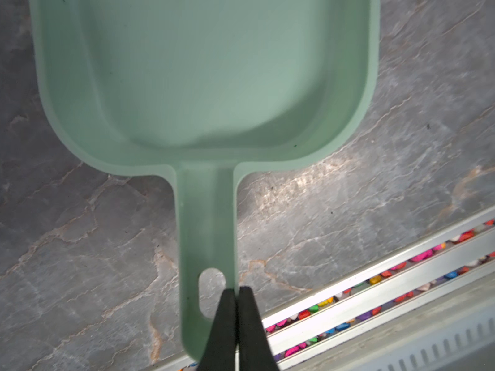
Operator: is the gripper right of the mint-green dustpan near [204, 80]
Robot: Yes
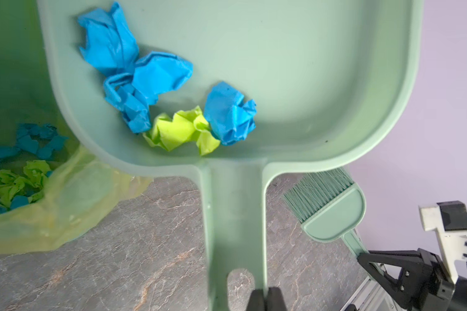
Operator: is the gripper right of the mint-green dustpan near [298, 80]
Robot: No
